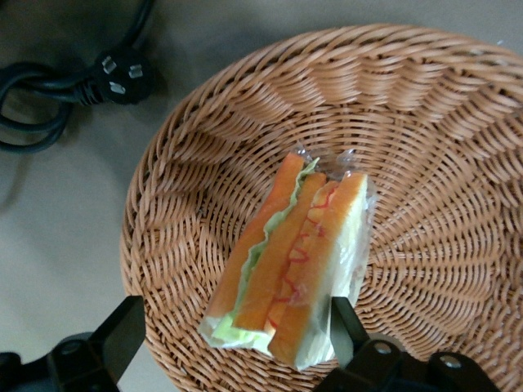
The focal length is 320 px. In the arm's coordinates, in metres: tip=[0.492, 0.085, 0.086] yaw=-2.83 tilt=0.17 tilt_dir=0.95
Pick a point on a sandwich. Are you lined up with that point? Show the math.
Sandwich: pixel (296, 261)
Going straight down, the gripper lands at: (240, 301)
Gap right in the picture: about 0.030 m
Gap up in the picture: about 0.030 m
Picture right, in the arm's axes = (cos(yaw), sin(yaw)) = (cos(-2.83), sin(-2.83)) = (-0.952, -0.307)
Picture up, in the arm's axes = (-sin(yaw), cos(yaw)) = (0.307, -0.952)
Move = gap right * picture right + gap up * picture up = 0.030 * (-0.952, -0.307) + 0.030 * (0.307, -0.952) = (-0.019, -0.038) m
New position = tip + move = (0.492, 0.085) + (-0.019, -0.038) = (0.473, 0.047) m
Distance to move = sqrt((-0.019)^2 + (-0.038)^2) = 0.042 m
Lined up (within 0.02 m)? 0.042 >= 0.02, so no
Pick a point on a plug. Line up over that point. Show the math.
Plug: pixel (111, 75)
Going straight down, the gripper lands at: (240, 301)
Gap right in the picture: about -0.089 m
Gap up in the picture: about 0.118 m
Picture right, in the arm's axes = (cos(yaw), sin(yaw)) = (cos(-2.83), sin(-2.83)) = (-0.952, -0.307)
Picture up, in the arm's axes = (-sin(yaw), cos(yaw)) = (0.307, -0.952)
Move = gap right * picture right + gap up * picture up = -0.089 * (-0.952, -0.307) + 0.118 * (0.307, -0.952) = (0.121, -0.085) m
New position = tip + move = (0.492, 0.085) + (0.121, -0.085) = (0.613, 0.000) m
Distance to move = sqrt(0.121^2 + (-0.085)^2) = 0.148 m
Lined up already (within 0.02 m)? 0.148 >= 0.02, so no
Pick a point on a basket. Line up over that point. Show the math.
Basket: pixel (441, 123)
Going straight down, the gripper lands at: (240, 301)
Gap right in the picture: about 0.115 m
Gap up in the picture: about 0.087 m
Picture right, in the arm's axes = (cos(yaw), sin(yaw)) = (cos(-2.83), sin(-2.83)) = (-0.952, -0.307)
Picture up, in the arm's axes = (-sin(yaw), cos(yaw)) = (0.307, -0.952)
Move = gap right * picture right + gap up * picture up = 0.115 * (-0.952, -0.307) + 0.087 * (0.307, -0.952) = (-0.083, -0.118) m
New position = tip + move = (0.492, 0.085) + (-0.083, -0.118) = (0.409, -0.033) m
Distance to move = sqrt((-0.083)^2 + (-0.118)^2) = 0.144 m
Lined up already (within 0.02 m)? 0.144 >= 0.02, so no
